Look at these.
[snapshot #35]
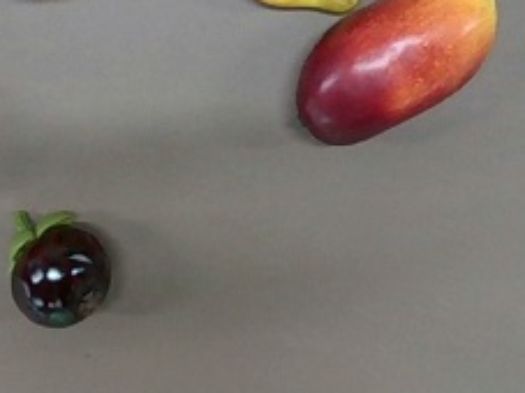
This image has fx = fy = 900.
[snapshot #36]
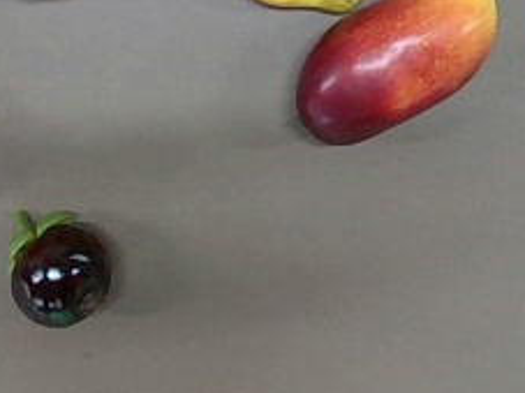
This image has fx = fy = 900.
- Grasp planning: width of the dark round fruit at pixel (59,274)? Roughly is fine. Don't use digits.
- sixty-one millimetres
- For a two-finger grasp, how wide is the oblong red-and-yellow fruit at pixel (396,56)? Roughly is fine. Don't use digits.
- sixty-two millimetres
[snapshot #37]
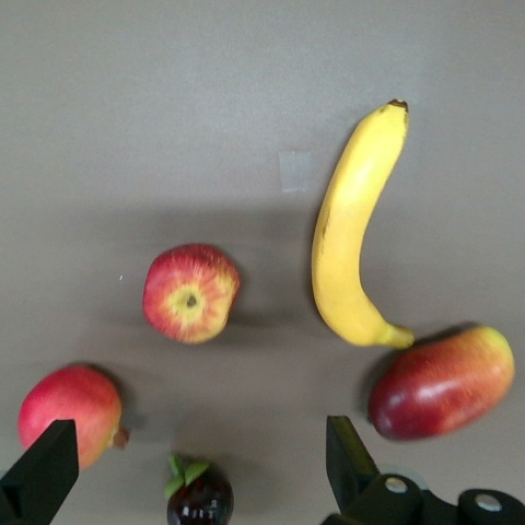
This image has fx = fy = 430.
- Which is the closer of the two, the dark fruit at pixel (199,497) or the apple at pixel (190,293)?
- the apple
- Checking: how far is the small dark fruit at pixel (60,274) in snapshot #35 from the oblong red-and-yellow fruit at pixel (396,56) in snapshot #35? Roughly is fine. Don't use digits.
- two hundred sixteen millimetres
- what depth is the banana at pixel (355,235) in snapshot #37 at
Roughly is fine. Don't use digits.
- three hundred three millimetres
